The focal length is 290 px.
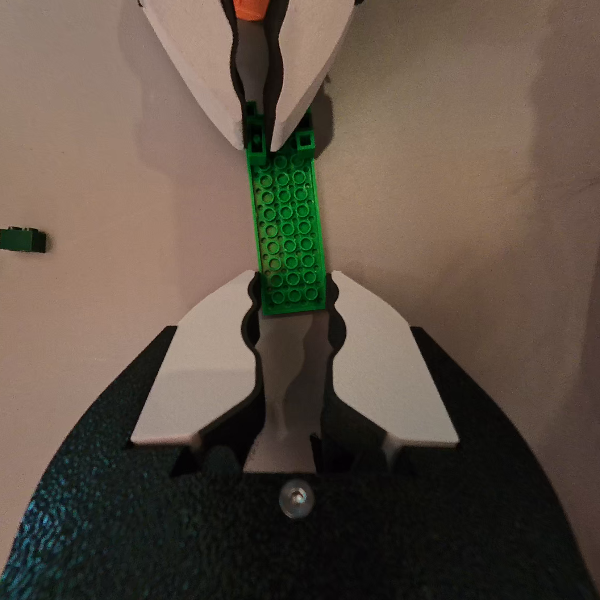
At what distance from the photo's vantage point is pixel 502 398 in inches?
5.91

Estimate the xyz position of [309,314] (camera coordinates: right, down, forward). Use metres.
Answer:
(0.005, 0.007, 0.147)

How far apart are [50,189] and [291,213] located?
12.2 centimetres

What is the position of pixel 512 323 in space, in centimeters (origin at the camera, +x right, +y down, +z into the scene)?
(10.7, 1.2, 15.0)

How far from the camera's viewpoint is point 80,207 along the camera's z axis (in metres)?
0.14

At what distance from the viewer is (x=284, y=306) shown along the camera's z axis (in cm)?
14.2

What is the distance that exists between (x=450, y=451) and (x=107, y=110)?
197 millimetres

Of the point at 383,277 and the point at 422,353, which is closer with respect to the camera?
the point at 422,353

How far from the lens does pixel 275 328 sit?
14.7cm

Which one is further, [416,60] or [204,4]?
[416,60]

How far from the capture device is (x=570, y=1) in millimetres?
145

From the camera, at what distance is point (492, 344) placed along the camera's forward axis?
15.0cm

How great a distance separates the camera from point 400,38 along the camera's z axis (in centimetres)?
14.4

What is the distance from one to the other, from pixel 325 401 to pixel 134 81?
17.5 centimetres

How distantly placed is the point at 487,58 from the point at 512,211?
0.08 m

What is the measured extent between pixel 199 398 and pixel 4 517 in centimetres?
17.0

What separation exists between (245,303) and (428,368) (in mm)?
62

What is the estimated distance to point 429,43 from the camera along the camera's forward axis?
0.475 ft

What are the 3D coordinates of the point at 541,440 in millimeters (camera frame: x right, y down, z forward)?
(121, 71, 151)

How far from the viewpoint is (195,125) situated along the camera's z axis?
0.471ft

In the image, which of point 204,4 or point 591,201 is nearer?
point 204,4
